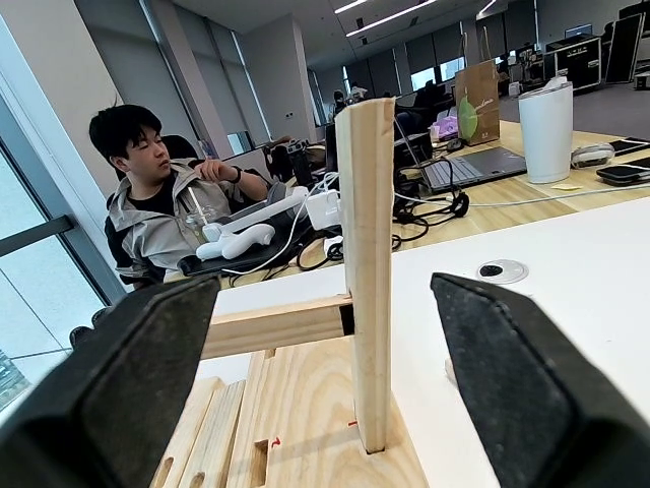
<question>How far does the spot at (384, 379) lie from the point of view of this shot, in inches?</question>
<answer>I'd say 7.2 in.</answer>
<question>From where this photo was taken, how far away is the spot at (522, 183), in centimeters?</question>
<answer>About 66.4 cm.</answer>
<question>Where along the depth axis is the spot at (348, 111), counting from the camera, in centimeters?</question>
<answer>About 11.9 cm.</answer>
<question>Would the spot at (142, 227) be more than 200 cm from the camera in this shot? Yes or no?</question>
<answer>No.</answer>
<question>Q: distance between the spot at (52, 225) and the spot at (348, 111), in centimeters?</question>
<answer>Straight line: 188.2 cm.</answer>
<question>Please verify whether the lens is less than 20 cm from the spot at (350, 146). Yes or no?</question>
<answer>Yes.</answer>
